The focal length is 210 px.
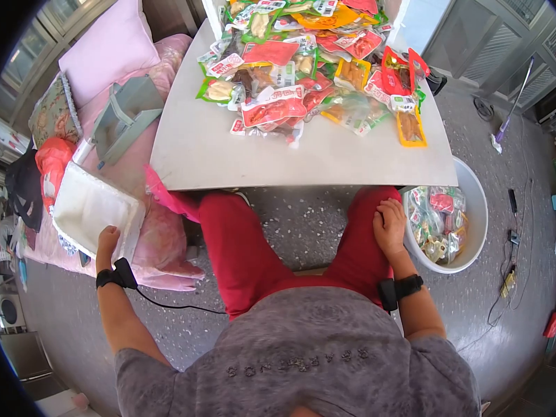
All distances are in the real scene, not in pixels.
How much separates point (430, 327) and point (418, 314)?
41 mm

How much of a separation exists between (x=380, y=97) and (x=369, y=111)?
55mm

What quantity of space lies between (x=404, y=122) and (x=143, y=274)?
2.598 feet

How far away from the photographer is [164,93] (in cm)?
58.1

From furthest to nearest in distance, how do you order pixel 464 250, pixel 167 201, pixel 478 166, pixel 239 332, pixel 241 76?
1. pixel 478 166
2. pixel 464 250
3. pixel 167 201
4. pixel 241 76
5. pixel 239 332

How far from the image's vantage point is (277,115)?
0.414m

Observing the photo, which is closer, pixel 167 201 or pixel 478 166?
pixel 167 201

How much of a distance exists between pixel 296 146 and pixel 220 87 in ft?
0.754

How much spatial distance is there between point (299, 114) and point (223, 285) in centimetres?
40.6

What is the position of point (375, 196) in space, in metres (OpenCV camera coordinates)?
(0.220, -0.028, 0.446)

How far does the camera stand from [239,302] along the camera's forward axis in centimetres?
42.7

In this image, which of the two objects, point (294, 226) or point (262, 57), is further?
point (294, 226)

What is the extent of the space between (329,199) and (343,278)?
1.611 ft

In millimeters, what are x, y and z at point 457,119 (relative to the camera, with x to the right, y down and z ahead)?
(1105, -568, 885)

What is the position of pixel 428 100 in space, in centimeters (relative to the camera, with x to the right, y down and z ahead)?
(42.4, -31.4, 43.5)

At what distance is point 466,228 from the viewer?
69.6cm

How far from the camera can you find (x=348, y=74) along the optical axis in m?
0.403

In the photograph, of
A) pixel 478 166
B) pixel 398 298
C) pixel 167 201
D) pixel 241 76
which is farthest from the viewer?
pixel 478 166

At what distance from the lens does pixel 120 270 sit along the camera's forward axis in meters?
0.352

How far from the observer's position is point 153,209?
55.1 centimetres

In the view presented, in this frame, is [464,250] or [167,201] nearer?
[167,201]

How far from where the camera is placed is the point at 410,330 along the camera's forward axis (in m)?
0.299

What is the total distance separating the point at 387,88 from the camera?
409mm
